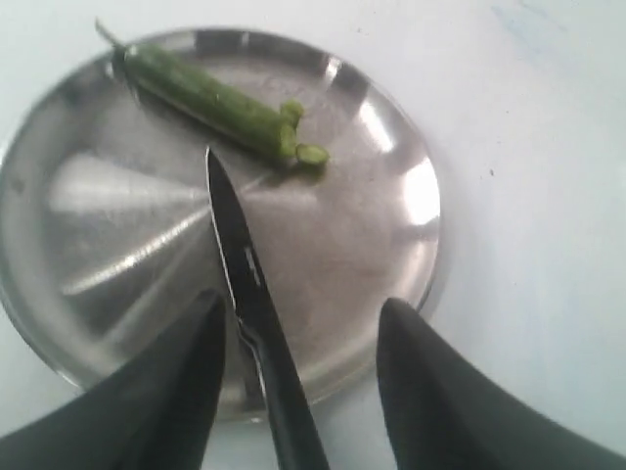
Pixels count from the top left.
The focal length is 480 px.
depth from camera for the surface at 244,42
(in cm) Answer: 36.5 centimetres
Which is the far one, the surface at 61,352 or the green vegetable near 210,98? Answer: the green vegetable near 210,98
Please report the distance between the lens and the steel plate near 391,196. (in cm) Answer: 31.8 centimetres
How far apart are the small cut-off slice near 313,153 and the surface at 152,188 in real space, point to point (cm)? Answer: 10.5 centimetres
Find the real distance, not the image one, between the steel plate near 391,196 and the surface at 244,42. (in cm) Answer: 16.4 centimetres
